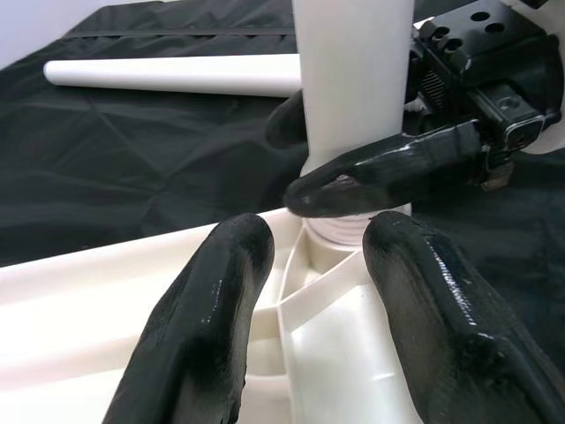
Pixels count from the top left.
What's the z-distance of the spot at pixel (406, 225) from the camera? Around 3.3 in.
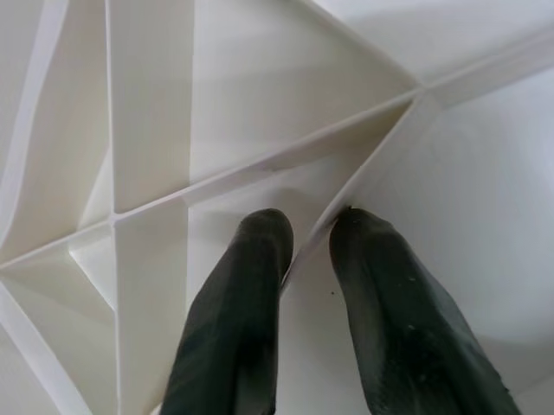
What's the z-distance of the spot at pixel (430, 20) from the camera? Around 3.4 in.
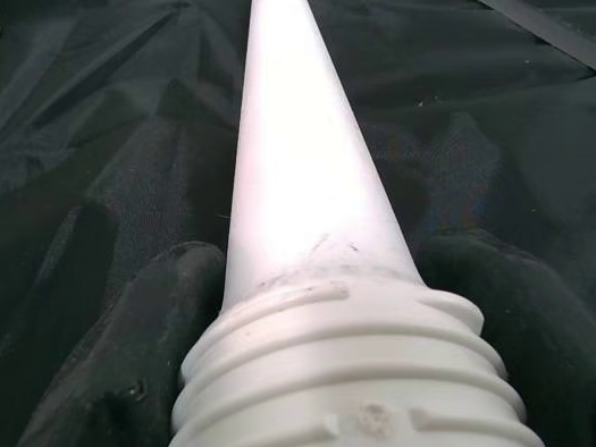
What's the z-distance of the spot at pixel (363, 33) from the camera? Around 9.5 in.
